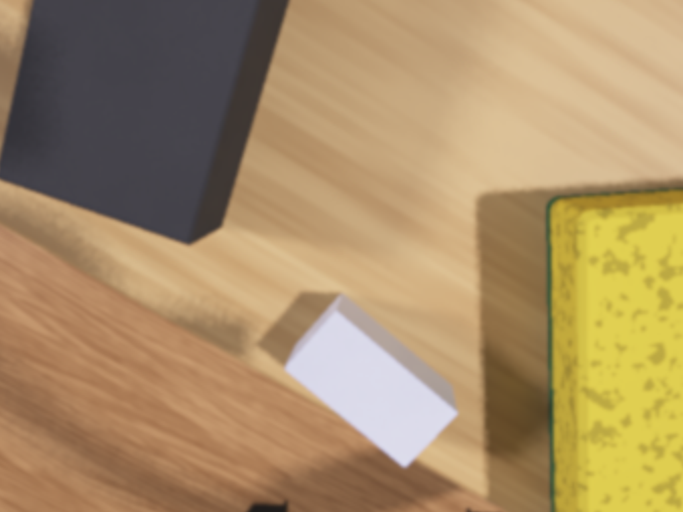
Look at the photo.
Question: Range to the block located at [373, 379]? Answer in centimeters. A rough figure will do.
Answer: approximately 19 centimeters

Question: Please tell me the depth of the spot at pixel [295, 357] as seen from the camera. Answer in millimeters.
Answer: approximately 195 millimeters

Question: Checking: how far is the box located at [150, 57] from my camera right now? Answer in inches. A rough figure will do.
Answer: approximately 7 inches

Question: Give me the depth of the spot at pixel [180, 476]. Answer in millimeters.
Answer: approximately 1037 millimeters

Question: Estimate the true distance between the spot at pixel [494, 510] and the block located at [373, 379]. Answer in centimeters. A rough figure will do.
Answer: approximately 91 centimeters

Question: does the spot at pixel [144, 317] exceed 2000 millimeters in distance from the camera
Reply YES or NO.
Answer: NO

